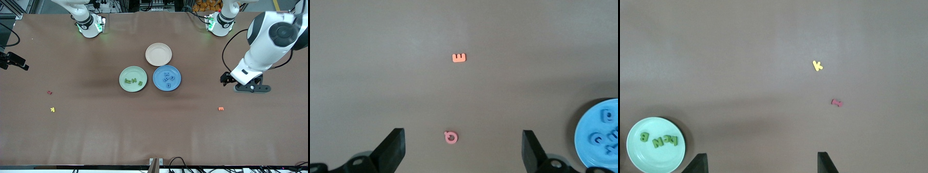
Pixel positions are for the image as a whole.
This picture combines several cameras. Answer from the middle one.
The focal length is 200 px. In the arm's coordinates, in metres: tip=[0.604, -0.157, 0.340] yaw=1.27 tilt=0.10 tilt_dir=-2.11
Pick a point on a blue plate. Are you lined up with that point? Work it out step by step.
Blue plate: pixel (583, 139)
Going straight down, the gripper lands at: (485, 79)
Gap right in the image: about 0.237 m
Gap up in the image: about -0.147 m
Image right, in the arm's axes = (cos(yaw), sin(yaw)) = (cos(1.27), sin(1.27)) = (0.296, 0.955)
Image up, in the arm's axes = (-sin(yaw), cos(yaw)) = (-0.955, 0.296)
Move = gap right * image right + gap up * image up = 0.237 * (0.296, 0.955) + (-0.147) * (-0.955, 0.296) = (0.211, 0.183) m
Target = tip + move = (0.604, -0.157) + (0.211, 0.183) = (0.815, 0.026) m
Distance to move = sqrt(0.211^2 + 0.183^2) = 0.279 m
Lined up (within 0.02 m)? 0.279 >= 0.02, so no
